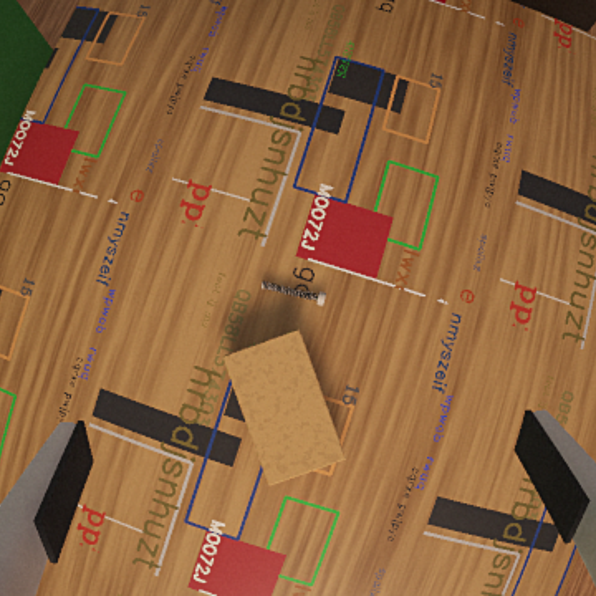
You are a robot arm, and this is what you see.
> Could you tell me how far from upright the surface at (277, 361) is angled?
around 90°
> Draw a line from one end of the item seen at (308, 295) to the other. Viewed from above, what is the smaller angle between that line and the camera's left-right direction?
around 13°
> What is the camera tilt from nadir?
around 8°
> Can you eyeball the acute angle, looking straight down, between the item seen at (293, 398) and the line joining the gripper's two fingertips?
around 71°
